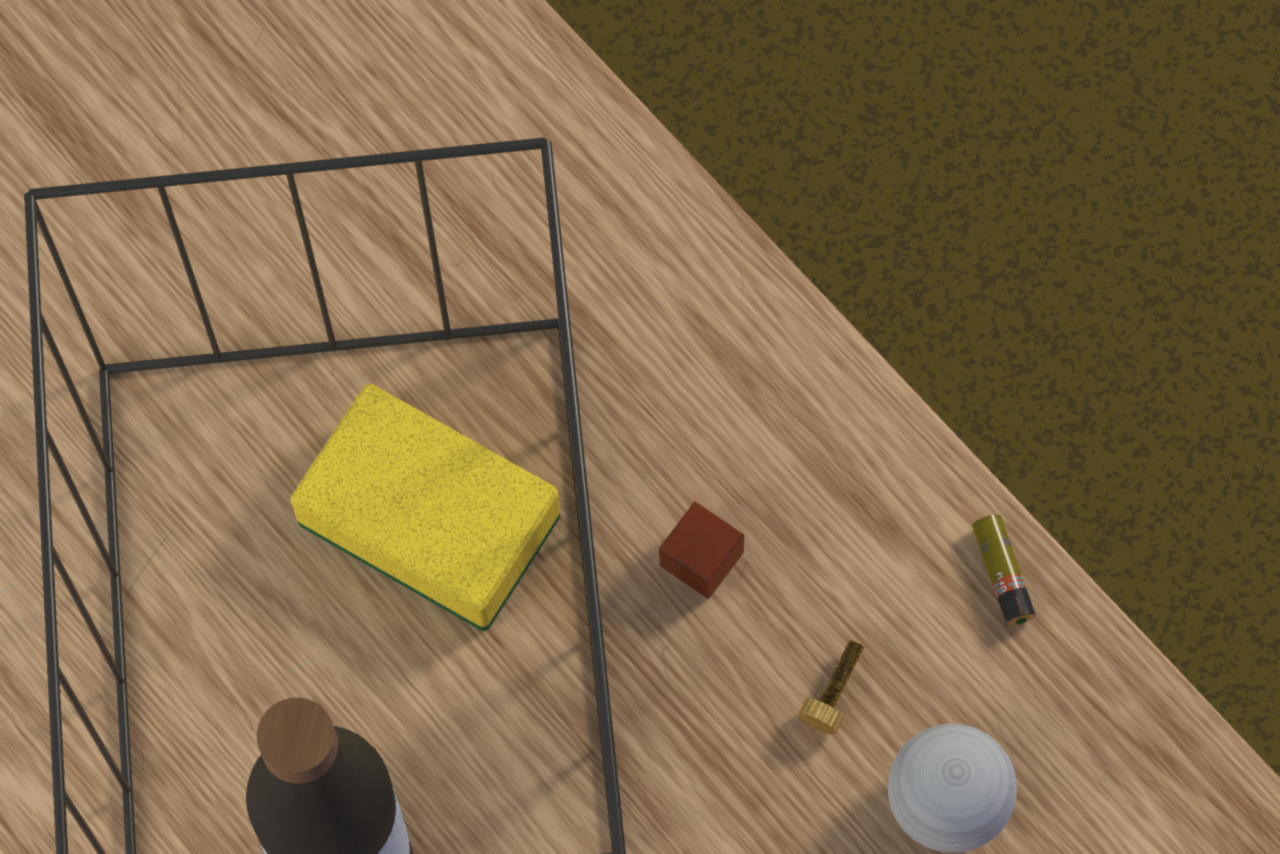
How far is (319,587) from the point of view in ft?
5.45

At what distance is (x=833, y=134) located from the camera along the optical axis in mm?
2759

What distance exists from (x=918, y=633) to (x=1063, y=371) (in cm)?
106.5

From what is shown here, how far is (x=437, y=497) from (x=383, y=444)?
0.04m

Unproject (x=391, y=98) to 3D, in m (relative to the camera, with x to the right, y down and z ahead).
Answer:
(-0.120, -0.159, 1.747)

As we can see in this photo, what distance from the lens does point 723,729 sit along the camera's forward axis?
1635mm

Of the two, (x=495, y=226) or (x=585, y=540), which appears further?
(x=495, y=226)

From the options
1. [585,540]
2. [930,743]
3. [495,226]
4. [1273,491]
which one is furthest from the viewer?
[1273,491]

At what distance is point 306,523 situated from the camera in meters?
1.66

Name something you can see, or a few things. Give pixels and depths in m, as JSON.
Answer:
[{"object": "cube", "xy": [701, 550], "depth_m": 1.636}, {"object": "battery", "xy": [1003, 570], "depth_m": 1.645}]

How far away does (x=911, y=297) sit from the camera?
2712mm

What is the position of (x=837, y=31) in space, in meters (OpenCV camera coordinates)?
(0.152, -0.305, 2.789)

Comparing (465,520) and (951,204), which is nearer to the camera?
(465,520)

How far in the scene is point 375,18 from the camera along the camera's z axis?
5.780ft

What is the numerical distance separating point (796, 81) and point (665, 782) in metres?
1.23

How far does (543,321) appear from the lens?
170.0 centimetres

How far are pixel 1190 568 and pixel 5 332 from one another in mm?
1172

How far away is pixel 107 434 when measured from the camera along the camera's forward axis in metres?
1.68
